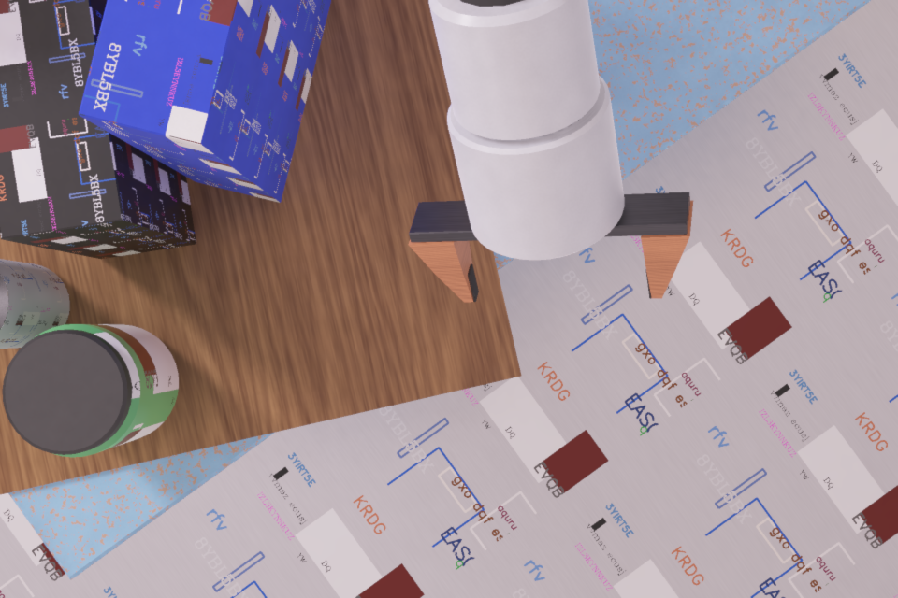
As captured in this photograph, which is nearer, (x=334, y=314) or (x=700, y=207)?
(x=334, y=314)

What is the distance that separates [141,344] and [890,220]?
1.22 meters

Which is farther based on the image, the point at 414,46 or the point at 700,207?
the point at 700,207

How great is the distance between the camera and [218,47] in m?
0.63

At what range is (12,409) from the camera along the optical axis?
77.3 centimetres

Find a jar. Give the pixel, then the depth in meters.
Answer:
(89, 388), 0.774 meters

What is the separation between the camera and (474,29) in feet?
1.81

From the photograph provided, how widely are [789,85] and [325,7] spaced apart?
3.429 ft

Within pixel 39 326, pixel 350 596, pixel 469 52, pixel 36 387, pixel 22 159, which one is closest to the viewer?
pixel 469 52

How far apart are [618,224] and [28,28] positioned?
1.027 feet

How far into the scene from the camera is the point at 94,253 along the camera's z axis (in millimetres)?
867

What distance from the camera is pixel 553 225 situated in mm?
607

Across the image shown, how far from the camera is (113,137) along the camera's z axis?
716mm

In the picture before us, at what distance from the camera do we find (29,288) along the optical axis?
32.50 inches

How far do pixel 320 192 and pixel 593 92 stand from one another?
0.35m

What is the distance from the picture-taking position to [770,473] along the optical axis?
1795mm

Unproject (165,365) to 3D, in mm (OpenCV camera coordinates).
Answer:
(-173, 41, 871)

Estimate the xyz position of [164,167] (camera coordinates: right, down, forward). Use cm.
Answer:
(-16.8, -7.7, 84.1)
